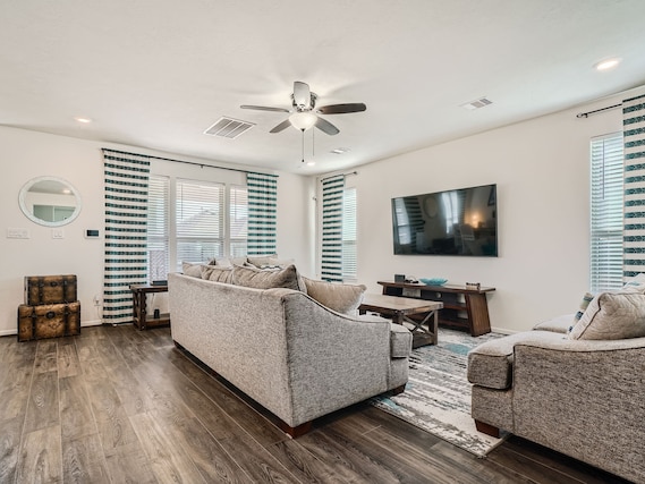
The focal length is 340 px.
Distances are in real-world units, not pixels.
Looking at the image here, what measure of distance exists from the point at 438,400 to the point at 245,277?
160 centimetres

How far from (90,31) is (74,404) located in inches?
102

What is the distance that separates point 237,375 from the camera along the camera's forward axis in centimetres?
232

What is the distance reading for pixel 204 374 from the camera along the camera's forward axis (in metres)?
2.85

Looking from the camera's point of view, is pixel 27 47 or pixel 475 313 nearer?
pixel 27 47

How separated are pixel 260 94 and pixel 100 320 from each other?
3857 mm

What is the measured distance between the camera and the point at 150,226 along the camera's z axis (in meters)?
5.14

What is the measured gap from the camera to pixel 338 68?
2868 mm

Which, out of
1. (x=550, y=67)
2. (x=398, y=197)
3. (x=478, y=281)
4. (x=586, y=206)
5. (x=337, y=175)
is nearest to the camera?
(x=550, y=67)

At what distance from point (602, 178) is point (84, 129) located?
19.9ft

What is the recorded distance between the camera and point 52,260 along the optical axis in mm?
4358

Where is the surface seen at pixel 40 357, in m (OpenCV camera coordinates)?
(-2.80, 1.14, 3.21)

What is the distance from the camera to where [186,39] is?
2411mm

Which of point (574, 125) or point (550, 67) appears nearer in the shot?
point (550, 67)

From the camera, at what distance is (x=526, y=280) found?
4210mm

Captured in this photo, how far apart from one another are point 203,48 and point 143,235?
3.27 m

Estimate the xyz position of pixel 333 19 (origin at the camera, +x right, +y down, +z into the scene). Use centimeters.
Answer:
(7, -149, 227)

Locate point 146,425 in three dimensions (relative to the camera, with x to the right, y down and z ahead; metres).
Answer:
(-1.06, 1.11, 1.99)

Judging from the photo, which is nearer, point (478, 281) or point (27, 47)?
point (27, 47)

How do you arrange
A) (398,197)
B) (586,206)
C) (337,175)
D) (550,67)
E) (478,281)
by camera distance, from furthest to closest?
(337,175) > (398,197) > (478,281) > (586,206) > (550,67)

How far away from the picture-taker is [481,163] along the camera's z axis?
4636mm

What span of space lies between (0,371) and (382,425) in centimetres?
327

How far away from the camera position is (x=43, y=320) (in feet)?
12.8
